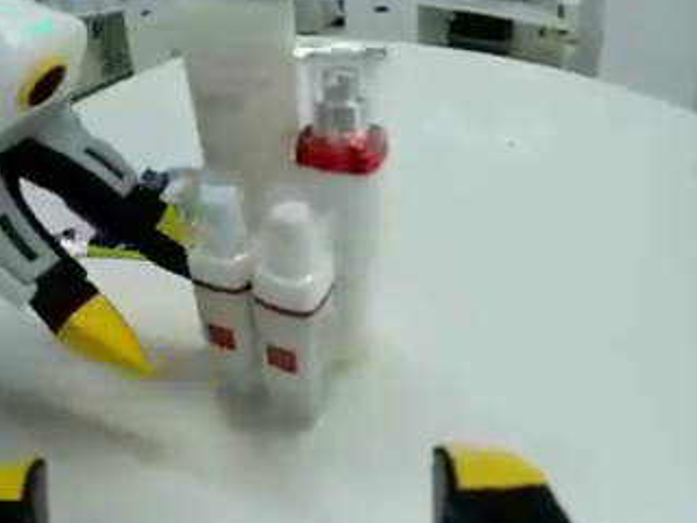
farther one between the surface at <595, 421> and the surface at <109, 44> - the surface at <109, 44>
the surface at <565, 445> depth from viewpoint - 215 mm
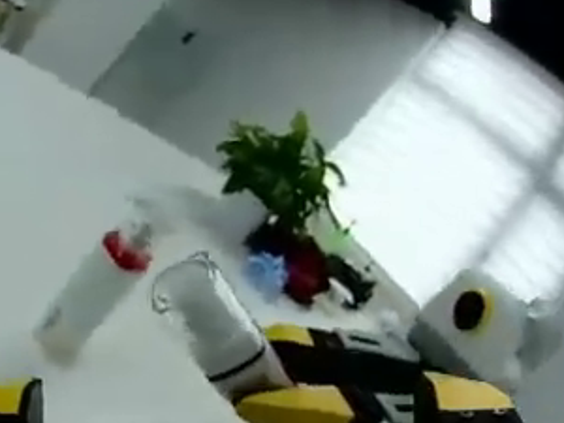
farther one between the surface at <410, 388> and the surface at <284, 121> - the surface at <284, 121>
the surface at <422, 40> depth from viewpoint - 2392 mm
